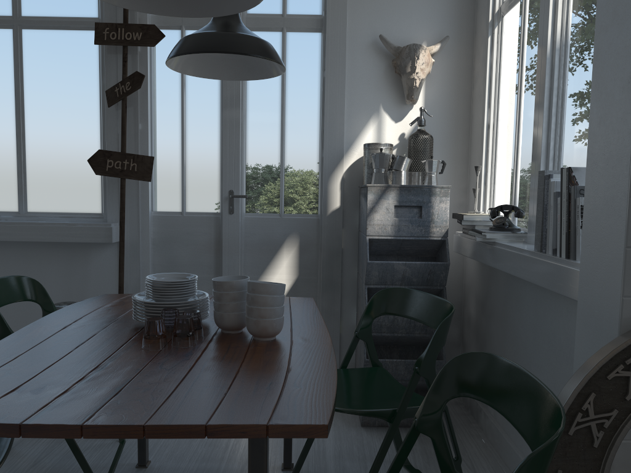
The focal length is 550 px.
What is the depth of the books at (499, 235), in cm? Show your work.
Endpoints: (464, 233), (527, 235)
Real size: about 34.3 cm
Size in pixels = sqrt((527 - 464)^2 + (235 - 233)^2) = 63 px
Depth = focal length * real size / size in pixels = 550 * 34.3 / 63 = 299.4 cm
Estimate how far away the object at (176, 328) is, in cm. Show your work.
Endpoints: (144, 328), (202, 328)
Real size: about 20.7 cm
Size in pixels = 202 - 144 = 58 px
Depth = focal length * real size / size in pixels = 550 * 20.7 / 58 = 196.3 cm
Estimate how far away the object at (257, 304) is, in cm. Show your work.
Endpoints: (214, 307), (284, 307)
Real size: about 26.4 cm
Size in pixels = 284 - 214 = 70 px
Depth = focal length * real size / size in pixels = 550 * 26.4 / 70 = 207.4 cm
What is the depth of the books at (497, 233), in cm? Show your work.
Endpoints: (468, 230), (526, 234)
Real size: about 31.6 cm
Size in pixels = sqrt((526 - 468)^2 + (234 - 230)^2) = 58 px
Depth = focal length * real size / size in pixels = 550 * 31.6 / 58 = 299.7 cm
